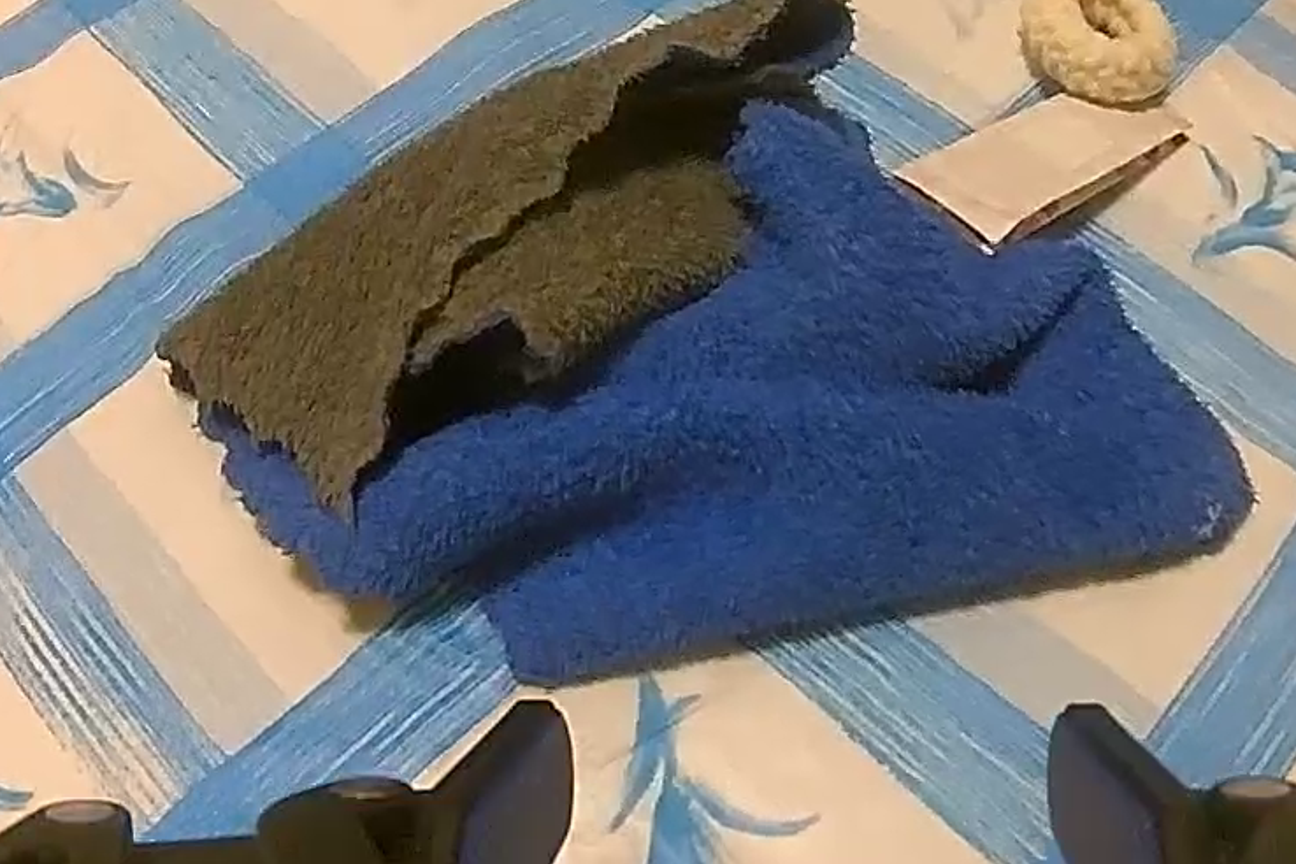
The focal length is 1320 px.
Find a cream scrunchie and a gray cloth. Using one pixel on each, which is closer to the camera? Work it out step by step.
Cream scrunchie: at (1089, 27), depth ≈ 34.6 cm
Gray cloth: at (571, 209), depth ≈ 23.3 cm
Depths: 23.3 < 34.6
Answer: gray cloth
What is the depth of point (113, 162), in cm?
29.6
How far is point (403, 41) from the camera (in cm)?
32.5
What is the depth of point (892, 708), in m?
0.241
